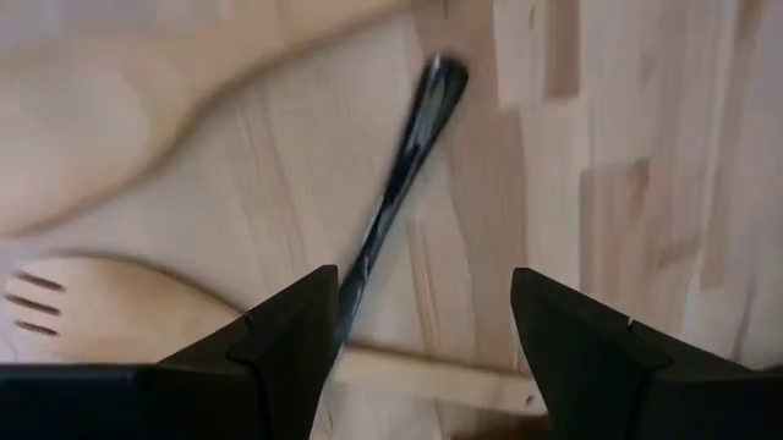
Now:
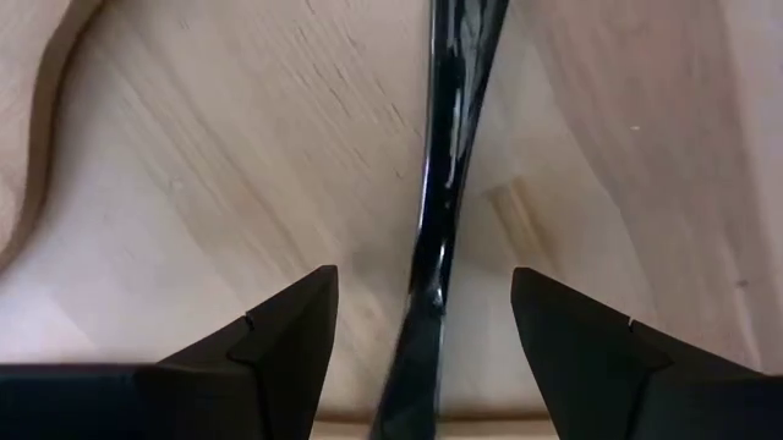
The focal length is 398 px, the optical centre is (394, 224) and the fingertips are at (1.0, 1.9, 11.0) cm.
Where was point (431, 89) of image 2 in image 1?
[396, 168]
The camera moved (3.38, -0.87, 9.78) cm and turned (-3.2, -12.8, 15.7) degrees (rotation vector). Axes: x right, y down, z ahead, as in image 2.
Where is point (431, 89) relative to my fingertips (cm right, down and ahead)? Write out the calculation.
In image 1: (396, 168)
Lens distortion: small
Corrected for the turn = (396, 168) rotated by (3.2, 12.8, -15.7) degrees = (467, 133)
Disparity in y = 133 − 89 = 44 px
Pixels from centre = 133 − 224 = -91 px
Depth = (focal length × move down − pixels from centre × move ahead) ÷ disparity = (398 × (-0.87) − (-91) × 9.78) ÷ 44 = (-346.26 − (-889.98)) ÷ 44 = 543.72 ÷ 44 = 12.4 cm
Right of the camera = (x − centre x) × depth ÷ focal length = (431 − 394) × 12.4 ÷ 398 = 1.2 cm
Down from the camera = (y − centre y) × depth ÷ focal length = (89 − 224) × 12.4 ÷ 398 = -4.2 cm
Offset = (right, down, depth) − fingertips = (1.2, -4.2, 12.4) − (1.0, 1.9, 11.0) = (0.2, -6.1, 1.4) cm
Would the fingertips close on that exact spot? no
